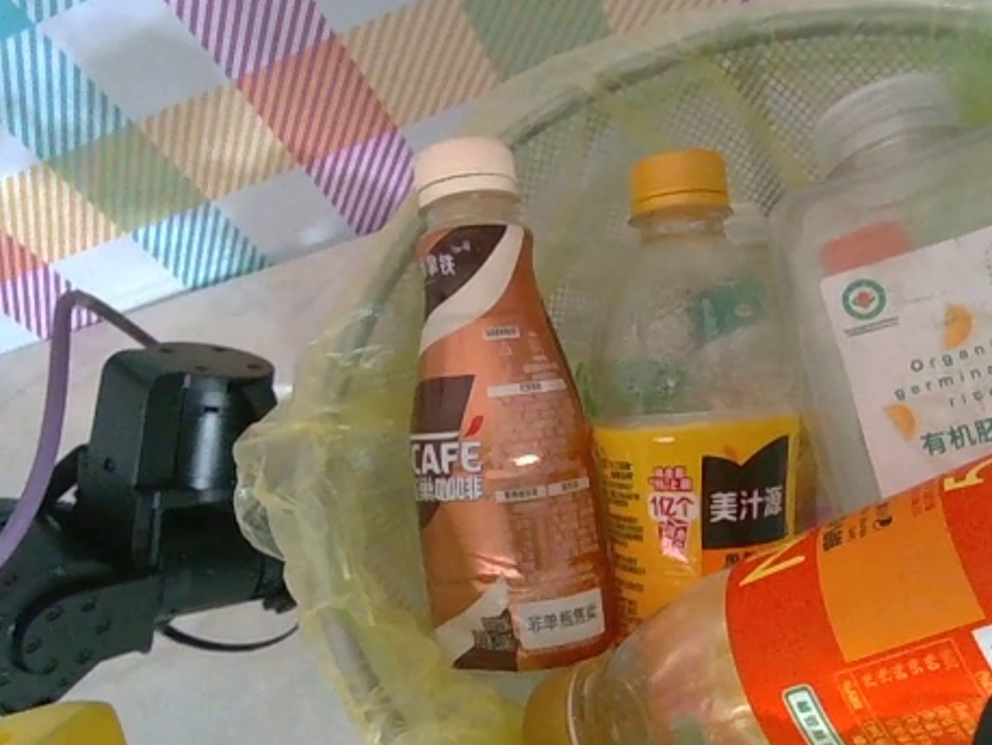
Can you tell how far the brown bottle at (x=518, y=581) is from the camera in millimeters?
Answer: 244mm
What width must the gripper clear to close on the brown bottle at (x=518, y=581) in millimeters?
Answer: 50mm
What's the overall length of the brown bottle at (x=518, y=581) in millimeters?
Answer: 161mm
